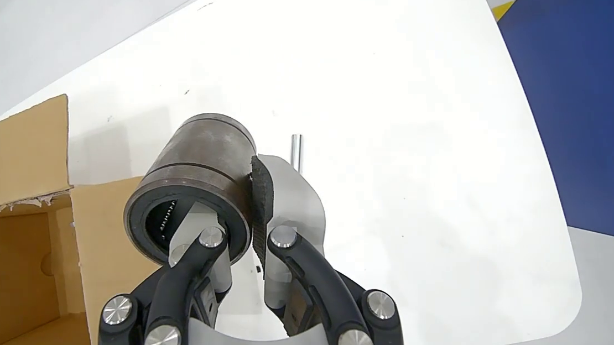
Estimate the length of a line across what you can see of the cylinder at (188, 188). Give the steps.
Real size ≈ 4.7 cm
Endpoints: (137, 186), (251, 192)
Apparent size = sqrt((251 - 137)^2 + (192 - 186)^2) = 114 px
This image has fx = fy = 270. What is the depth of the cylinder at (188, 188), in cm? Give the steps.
Distance from the camera = focal length * real size / apparent size = 270 * 4.7 / 114 = 11.1 cm
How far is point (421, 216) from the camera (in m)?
0.334
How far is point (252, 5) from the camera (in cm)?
41.8
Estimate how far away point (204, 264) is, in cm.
8.2
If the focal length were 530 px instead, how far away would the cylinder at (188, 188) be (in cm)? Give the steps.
Distance from the camera = focal length * real size / apparent size = 530 * 4.7 / 114 = 21.9 cm
